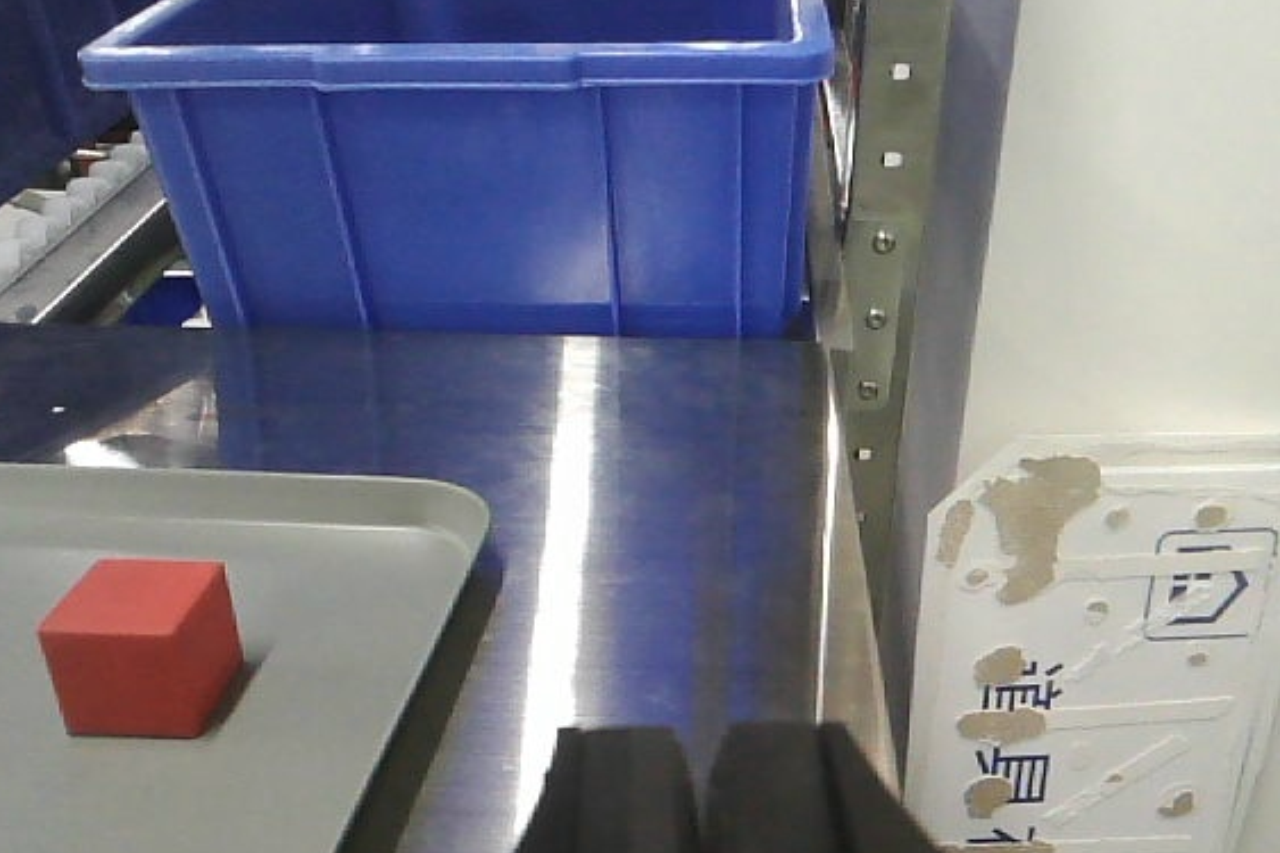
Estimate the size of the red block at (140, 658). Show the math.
True size ≈ 4.9 cm
Edge pixels: (140, 560), (140, 735)
Size in the image = 735 - 560 = 175 px
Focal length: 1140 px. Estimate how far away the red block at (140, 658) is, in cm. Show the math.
Distance from the camera = focal length × true size / size in the image = 1140 × 4.9 / 175 = 31.9 cm
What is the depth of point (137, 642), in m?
0.302
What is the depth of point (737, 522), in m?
0.421
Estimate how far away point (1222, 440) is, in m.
0.834
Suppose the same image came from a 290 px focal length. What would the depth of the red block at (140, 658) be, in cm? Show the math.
Distance from the camera = focal length × true size / size in the image = 290 × 4.9 / 175 = 8.1 cm
